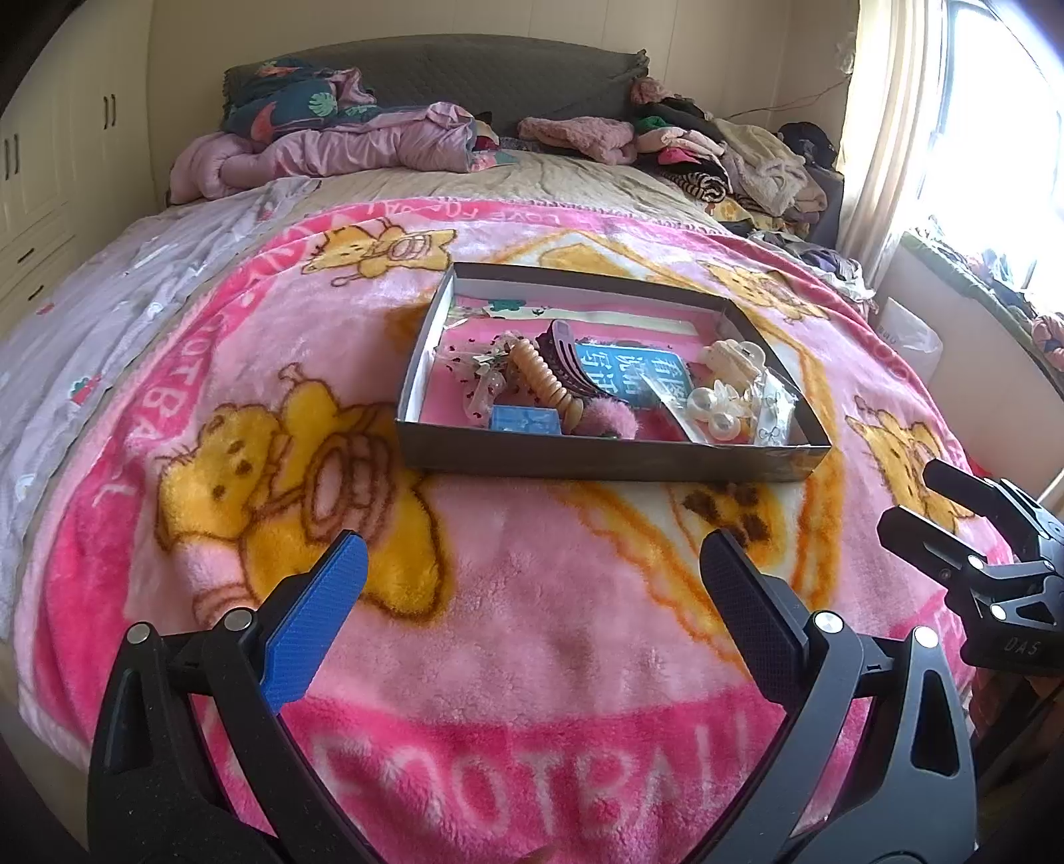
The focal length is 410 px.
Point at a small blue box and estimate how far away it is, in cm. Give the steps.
Pixel: (525, 420)
Edges: (489, 418), (560, 422)
Apparent size = √((560 - 489)² + (422 - 418)²) = 71 px
Physical size ≈ 4.3 cm
Depth = focal length × physical size / apparent size = 410 × 4.3 / 71 = 24.8 cm
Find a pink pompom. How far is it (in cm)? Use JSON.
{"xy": [608, 420], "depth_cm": 24.3}
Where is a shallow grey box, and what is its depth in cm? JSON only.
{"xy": [598, 458], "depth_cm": 23.5}
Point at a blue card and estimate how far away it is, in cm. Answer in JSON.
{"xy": [632, 379], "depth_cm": 32.5}
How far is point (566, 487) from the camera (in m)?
0.245
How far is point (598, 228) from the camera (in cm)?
65.1
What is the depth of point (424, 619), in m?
0.181
